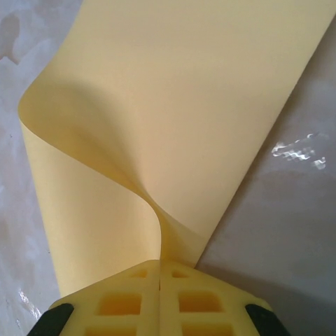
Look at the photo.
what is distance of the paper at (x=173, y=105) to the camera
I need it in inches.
That's 3.3 inches.

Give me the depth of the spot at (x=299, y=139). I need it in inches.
It's about 2.7 inches away.

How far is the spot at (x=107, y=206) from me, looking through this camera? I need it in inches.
4.0 inches or so.

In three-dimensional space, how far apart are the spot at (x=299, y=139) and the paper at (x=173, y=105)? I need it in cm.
They're about 3.7 centimeters apart.

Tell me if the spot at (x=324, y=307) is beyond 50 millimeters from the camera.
Yes

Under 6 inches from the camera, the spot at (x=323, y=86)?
Yes

